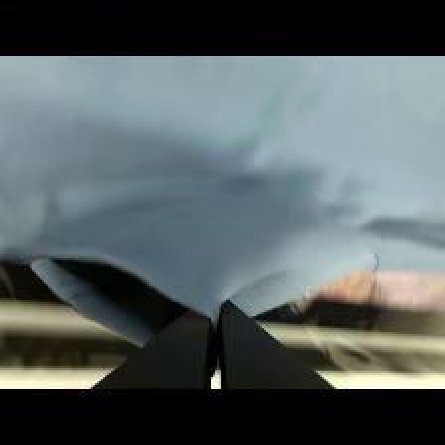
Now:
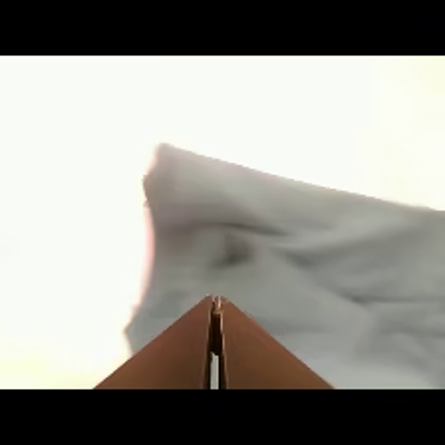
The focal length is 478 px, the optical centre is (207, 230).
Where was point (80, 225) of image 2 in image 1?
out of view
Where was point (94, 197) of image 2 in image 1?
out of view
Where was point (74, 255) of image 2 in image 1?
out of view
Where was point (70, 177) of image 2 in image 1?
out of view
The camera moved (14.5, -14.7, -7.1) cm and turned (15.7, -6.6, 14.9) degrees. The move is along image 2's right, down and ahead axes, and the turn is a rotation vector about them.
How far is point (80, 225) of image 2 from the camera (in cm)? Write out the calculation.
Match in image 1: out of view, so can't triangulate
Depth: about 36.4 cm
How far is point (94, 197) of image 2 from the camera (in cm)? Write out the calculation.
Match in image 1: out of view, so can't triangulate
Depth: about 36.7 cm
